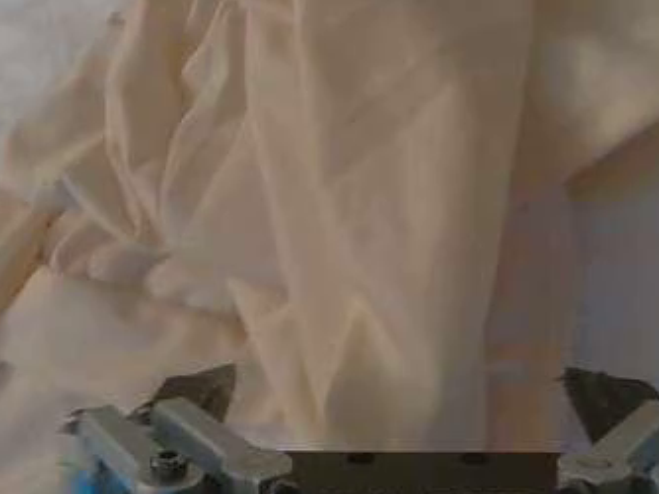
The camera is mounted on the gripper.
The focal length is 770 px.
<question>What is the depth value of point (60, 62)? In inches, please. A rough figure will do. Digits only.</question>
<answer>22</answer>
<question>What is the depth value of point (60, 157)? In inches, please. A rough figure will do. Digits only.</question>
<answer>14</answer>
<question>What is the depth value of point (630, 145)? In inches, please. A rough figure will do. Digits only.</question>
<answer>10</answer>
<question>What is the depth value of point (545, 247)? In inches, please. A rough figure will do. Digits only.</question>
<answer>10</answer>
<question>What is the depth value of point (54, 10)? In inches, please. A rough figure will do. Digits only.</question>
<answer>24</answer>
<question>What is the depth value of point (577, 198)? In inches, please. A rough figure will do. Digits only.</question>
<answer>11</answer>
